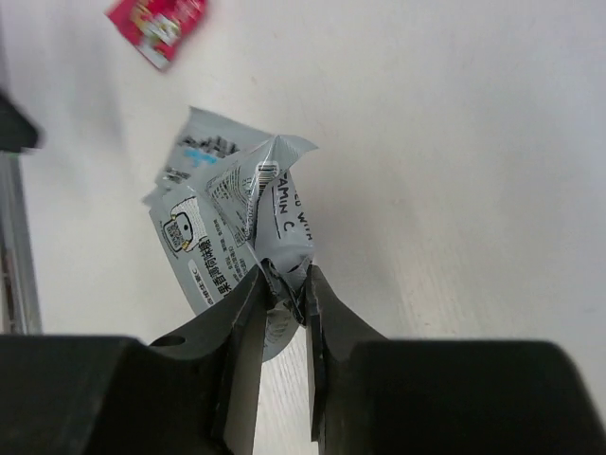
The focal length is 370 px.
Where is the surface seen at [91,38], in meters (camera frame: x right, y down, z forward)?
(-0.224, -0.206, 0.388)

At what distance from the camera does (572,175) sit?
27.5 cm

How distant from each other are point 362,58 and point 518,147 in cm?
14.9

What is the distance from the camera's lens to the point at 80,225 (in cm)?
36.0

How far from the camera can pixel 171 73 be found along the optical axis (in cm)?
36.1

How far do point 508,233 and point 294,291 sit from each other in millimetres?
214

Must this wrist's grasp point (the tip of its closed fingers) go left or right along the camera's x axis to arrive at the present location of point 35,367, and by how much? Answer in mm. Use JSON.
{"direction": "left", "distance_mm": 18}

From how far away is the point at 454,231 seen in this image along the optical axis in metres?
0.288

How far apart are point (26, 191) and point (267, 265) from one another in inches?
14.53

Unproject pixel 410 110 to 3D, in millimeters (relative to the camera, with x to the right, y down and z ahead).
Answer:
(89, -102, 307)

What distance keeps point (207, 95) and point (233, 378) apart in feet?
1.083

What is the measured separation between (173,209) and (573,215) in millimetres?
279

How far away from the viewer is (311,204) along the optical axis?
0.315m

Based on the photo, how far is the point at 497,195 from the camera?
0.934 ft

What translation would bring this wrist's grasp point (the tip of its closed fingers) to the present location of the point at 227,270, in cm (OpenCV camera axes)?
(-2.7, 0.0, 1.4)

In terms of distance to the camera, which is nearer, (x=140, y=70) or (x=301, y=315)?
(x=301, y=315)

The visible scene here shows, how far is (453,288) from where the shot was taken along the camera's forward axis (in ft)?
0.928

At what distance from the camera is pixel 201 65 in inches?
13.96

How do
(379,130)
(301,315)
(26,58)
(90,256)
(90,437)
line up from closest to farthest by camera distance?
1. (90,437)
2. (301,315)
3. (379,130)
4. (90,256)
5. (26,58)

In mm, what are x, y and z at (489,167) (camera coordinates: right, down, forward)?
(145, -51, 289)

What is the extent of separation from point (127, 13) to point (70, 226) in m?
0.223

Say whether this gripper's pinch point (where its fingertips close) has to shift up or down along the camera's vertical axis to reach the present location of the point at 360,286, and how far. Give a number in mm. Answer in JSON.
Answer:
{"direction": "down", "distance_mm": 26}

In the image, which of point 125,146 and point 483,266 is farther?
point 125,146

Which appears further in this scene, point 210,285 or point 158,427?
point 210,285

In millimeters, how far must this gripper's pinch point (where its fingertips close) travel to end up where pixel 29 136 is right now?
180

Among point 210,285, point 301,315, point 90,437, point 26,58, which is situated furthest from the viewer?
point 26,58

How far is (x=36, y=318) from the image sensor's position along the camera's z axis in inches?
14.07
